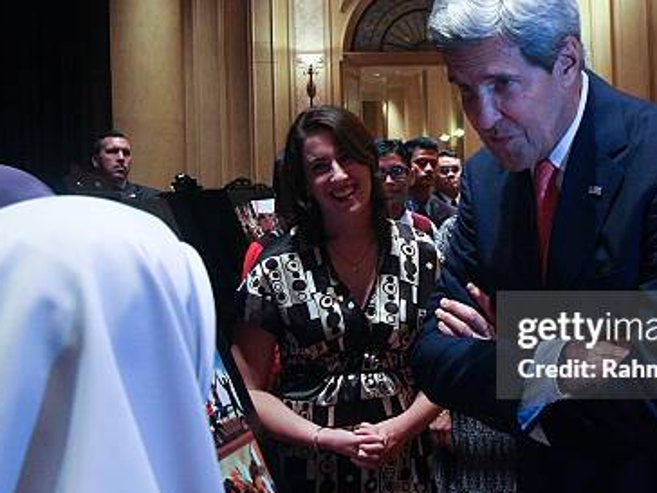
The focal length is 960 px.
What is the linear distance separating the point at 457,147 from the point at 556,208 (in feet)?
39.3

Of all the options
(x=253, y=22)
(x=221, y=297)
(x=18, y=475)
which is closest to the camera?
(x=18, y=475)

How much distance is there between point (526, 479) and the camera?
156cm

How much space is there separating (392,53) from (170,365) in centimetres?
1242

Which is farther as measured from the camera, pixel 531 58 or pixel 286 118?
pixel 286 118

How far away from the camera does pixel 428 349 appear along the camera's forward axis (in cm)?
163

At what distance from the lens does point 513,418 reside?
143cm

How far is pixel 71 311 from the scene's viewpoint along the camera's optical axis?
3.14 ft

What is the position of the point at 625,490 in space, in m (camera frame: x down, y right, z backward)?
(0.36, 0.44, -1.41)

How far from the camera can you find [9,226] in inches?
38.5

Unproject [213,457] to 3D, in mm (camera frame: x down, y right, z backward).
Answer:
(232, -125, -1077)

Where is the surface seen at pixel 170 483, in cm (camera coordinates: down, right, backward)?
(25, -17, -104)

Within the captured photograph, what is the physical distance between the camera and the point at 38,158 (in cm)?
755

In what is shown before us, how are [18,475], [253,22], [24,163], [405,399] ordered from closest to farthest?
1. [18,475]
2. [405,399]
3. [24,163]
4. [253,22]

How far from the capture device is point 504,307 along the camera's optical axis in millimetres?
1538

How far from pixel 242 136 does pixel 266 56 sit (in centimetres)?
108

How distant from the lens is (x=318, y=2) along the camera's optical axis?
12831 mm

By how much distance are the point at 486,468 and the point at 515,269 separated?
1.05 metres

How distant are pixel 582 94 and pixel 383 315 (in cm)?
99

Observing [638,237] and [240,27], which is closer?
[638,237]

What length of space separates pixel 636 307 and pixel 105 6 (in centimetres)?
975

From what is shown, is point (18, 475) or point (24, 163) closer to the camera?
point (18, 475)

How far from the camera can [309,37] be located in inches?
503
